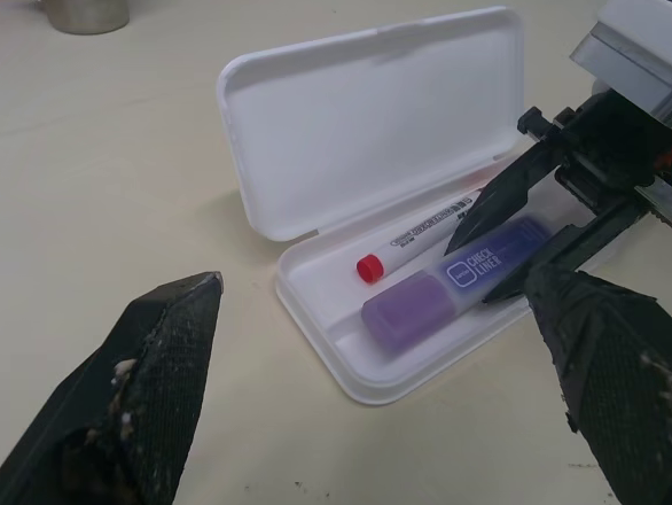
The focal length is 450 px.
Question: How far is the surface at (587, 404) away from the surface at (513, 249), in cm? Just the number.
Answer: 14.3

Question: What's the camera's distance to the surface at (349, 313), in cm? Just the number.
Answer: 21.2

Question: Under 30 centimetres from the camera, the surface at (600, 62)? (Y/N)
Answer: Y

